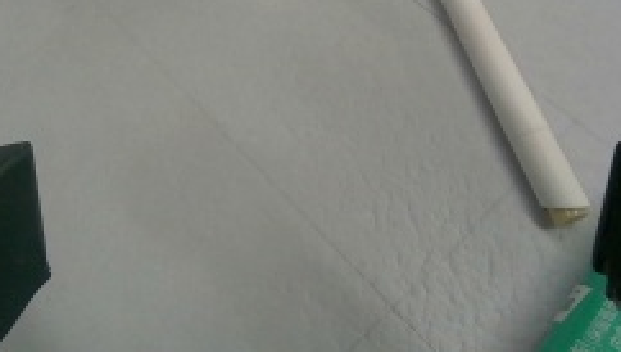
Query: how far the spot at <157, 235> from the spot at <583, 47>
[A] 96 millimeters [B] 166 millimeters
Result: B
Query: how far the spot at <455, 122> from the spot at <191, 271>
[A] 193 millimeters [B] 100 millimeters [C] 52 millimeters
Result: B
Query: how far the spot at <111, 124> from the spot at <573, 260>
[A] 312 millimeters [B] 154 millimeters
Result: B
Query: Is the spot at <111, 124> more distant from the camera than 100 millimeters?
[A] No [B] Yes
Result: B
Query: Range to the spot at <157, 235>?
[A] 397 millimeters [B] 262 millimeters [C] 173 millimeters [D] 602 millimeters
Result: C
Query: Tell me if the spot at <583, 47> is beyond 100 millimeters from the camera.
[A] Yes [B] No
Result: A
